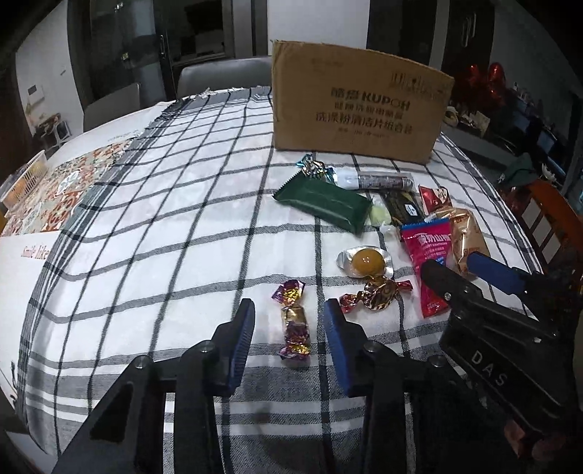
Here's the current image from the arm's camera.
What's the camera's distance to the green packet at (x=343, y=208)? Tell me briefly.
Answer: It's 0.203 m away.
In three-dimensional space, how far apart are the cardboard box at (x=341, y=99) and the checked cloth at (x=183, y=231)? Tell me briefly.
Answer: I'd say 0.232 m.
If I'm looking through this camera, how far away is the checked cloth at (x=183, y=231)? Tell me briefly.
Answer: Depth: 0.201 m.
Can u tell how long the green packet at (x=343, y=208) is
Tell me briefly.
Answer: It's 0.089 m long.
